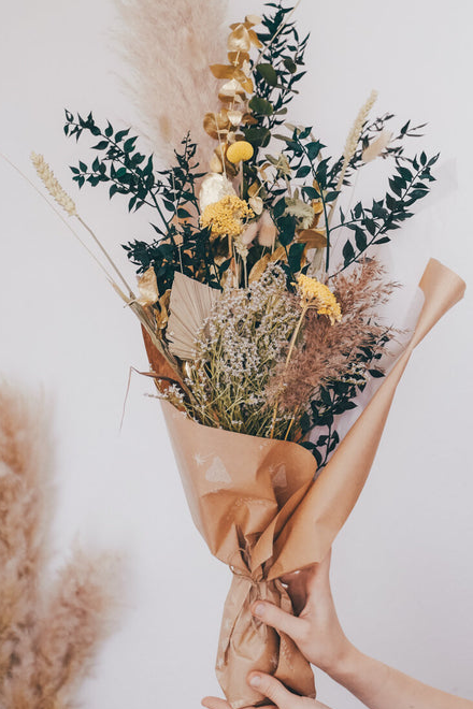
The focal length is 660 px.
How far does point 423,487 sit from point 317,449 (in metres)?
0.26

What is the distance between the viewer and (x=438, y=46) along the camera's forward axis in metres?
1.14

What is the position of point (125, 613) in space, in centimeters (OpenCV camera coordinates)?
(-20, 47, 121)

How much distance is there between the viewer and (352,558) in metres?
1.20

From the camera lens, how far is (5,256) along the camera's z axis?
1211 millimetres

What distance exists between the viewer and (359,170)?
1141 mm

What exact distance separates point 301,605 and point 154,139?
2.43 ft

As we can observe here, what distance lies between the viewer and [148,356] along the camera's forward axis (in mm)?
954

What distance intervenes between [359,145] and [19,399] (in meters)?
0.74

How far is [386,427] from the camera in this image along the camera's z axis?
3.88 ft

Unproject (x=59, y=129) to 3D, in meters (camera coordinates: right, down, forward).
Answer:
(-0.32, -0.41, 1.19)

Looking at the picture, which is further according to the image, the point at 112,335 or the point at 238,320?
the point at 112,335

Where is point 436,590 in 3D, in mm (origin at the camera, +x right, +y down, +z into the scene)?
(359, 423, 1193)

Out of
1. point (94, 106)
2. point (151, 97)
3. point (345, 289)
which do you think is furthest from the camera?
point (94, 106)

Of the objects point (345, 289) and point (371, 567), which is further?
point (371, 567)

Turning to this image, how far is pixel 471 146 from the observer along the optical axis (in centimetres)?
114

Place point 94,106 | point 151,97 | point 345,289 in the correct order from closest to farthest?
point 345,289, point 151,97, point 94,106

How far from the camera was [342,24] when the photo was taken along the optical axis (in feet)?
3.78

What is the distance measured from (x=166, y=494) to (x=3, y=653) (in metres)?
0.39

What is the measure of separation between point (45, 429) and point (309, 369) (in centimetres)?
61

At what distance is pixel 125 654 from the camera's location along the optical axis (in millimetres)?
1207

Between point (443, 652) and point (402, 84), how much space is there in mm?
1010
